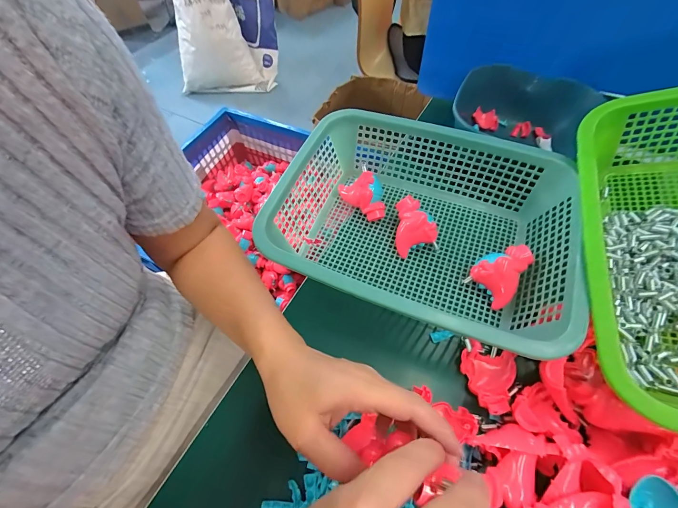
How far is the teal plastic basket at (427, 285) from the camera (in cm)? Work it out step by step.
Edge pixels: (258, 211), (588, 323)
Real size ~ 44.6 cm
Size in the image = sqrt((588 - 258)**2 + (323 - 211)**2) = 348 px
Focal length ~ 300 px
Depth = focal length * real size / size in the image = 300 * 44.6 / 348 = 38.4 cm
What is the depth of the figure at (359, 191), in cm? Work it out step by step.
Edge pixels: (353, 181), (383, 217)
Real size ~ 6.7 cm
Size in the image = sqrt((383 - 353)**2 + (217 - 181)**2) = 47 px
Depth = focal length * real size / size in the image = 300 * 6.7 / 47 = 42.8 cm
